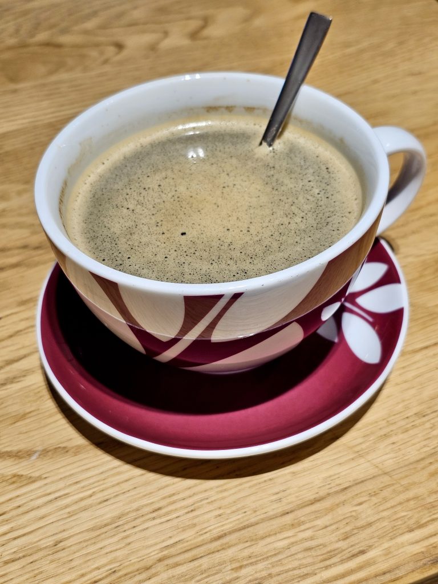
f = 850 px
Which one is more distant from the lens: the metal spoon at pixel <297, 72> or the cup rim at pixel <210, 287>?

The metal spoon is further away.

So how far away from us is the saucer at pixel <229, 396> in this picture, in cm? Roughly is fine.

Maybe 30 cm.

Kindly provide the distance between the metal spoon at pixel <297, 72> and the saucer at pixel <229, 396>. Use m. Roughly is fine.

Just about 0.13 m.

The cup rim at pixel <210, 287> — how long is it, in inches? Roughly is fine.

Approximately 4 in.

